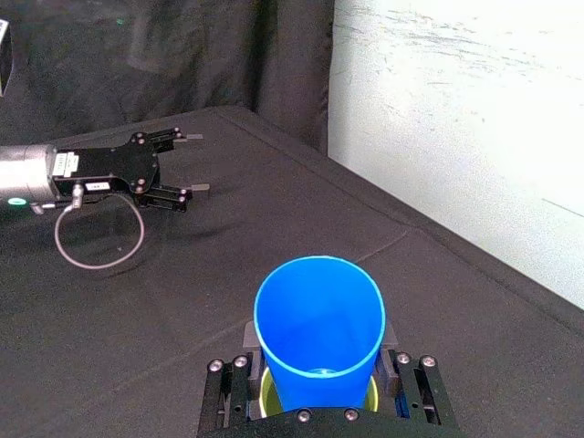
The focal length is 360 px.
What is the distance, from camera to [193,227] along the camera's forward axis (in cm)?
46.7

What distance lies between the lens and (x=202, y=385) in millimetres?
295

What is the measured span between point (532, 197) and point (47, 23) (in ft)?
2.903

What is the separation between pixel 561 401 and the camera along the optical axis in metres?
0.280

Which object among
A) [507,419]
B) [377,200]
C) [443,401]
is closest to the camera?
[443,401]

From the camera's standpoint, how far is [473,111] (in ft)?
2.156

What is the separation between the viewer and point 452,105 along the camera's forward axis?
2.262 ft

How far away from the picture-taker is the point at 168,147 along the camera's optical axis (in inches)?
16.28

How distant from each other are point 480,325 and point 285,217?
260 mm

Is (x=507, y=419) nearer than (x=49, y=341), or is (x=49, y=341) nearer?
(x=507, y=419)

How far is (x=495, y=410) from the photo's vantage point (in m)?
0.275

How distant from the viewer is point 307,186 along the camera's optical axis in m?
0.546

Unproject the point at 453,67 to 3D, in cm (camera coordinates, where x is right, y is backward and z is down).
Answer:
(29.3, -66.4, -29.2)

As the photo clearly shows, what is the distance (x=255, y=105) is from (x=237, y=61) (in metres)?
0.115

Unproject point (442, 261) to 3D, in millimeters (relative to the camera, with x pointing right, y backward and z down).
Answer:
(167, -410, 42)

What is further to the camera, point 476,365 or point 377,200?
point 377,200

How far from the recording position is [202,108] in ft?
2.695

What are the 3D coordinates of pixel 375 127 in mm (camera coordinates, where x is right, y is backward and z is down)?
(197, -889, -242)

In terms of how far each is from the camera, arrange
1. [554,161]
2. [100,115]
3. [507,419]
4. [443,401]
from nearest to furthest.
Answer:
[443,401]
[507,419]
[554,161]
[100,115]

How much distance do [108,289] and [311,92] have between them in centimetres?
63.8

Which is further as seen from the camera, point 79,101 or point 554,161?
point 79,101

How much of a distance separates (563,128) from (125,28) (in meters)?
0.767

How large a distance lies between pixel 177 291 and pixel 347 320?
244 mm
